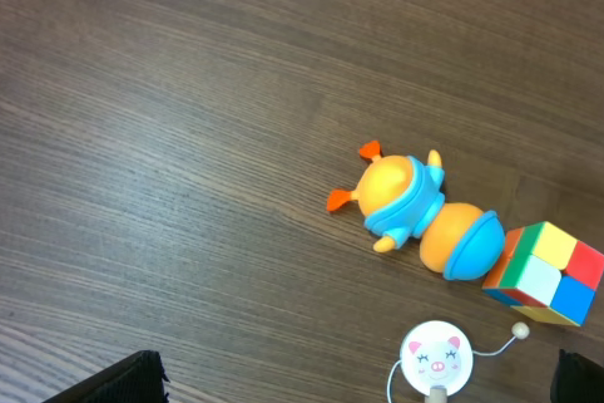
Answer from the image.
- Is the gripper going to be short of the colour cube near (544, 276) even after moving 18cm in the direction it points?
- no
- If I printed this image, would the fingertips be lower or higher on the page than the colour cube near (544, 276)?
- lower
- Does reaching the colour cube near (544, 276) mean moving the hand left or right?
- right
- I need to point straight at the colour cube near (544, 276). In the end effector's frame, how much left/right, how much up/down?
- right: 11.5cm and down: 6.7cm
